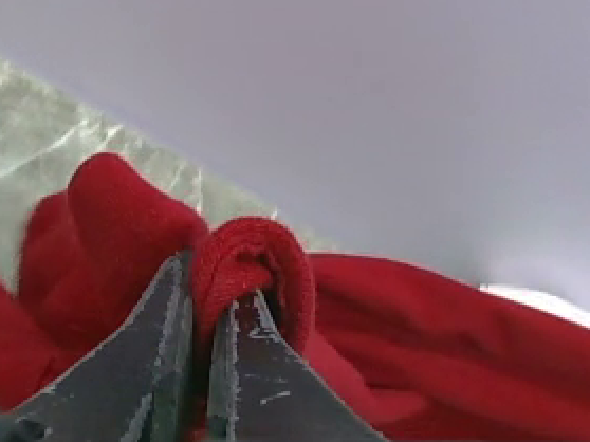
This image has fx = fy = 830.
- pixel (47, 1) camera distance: 23.0 inches
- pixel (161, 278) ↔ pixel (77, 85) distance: 22.3 inches
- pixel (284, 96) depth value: 25.9 inches
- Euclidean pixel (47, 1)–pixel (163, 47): 3.6 inches
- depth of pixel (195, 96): 26.2 inches
